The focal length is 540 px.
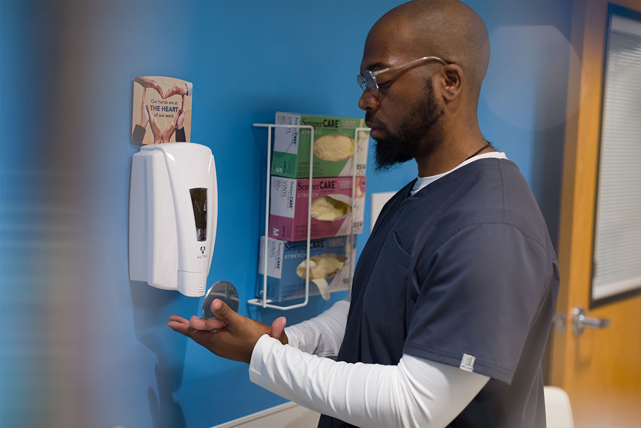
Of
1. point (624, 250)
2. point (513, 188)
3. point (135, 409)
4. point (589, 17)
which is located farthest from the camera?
point (624, 250)

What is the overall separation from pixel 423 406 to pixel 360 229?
0.67 m

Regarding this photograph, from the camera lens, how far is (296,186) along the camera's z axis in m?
1.17

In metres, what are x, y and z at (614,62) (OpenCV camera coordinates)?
(1.06, -0.54, 1.94)

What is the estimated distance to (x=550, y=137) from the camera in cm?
200

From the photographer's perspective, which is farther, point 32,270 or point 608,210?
point 608,210

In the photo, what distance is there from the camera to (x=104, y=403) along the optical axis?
3.28 ft

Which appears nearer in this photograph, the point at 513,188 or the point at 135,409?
the point at 513,188

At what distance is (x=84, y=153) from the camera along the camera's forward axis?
3.00 feet

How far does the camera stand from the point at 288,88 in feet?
4.06

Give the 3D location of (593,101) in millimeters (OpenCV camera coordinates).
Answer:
(919, -376, 1815)

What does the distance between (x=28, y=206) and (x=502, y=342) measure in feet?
2.45

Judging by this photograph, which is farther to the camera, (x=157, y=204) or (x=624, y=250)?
(x=624, y=250)

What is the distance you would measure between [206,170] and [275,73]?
1.07ft

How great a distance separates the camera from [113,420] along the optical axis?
1017mm

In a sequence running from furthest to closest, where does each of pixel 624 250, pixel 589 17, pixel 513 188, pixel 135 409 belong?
pixel 624 250 > pixel 589 17 > pixel 135 409 > pixel 513 188

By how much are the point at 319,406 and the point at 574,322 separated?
1383 millimetres

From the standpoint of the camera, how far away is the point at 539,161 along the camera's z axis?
201cm

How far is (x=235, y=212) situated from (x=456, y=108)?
1.70 ft

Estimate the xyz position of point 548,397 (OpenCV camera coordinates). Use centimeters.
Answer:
(63, 50, 148)

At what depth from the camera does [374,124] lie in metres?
0.97

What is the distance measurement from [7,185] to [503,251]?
2.46 feet

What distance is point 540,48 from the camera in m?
1.93
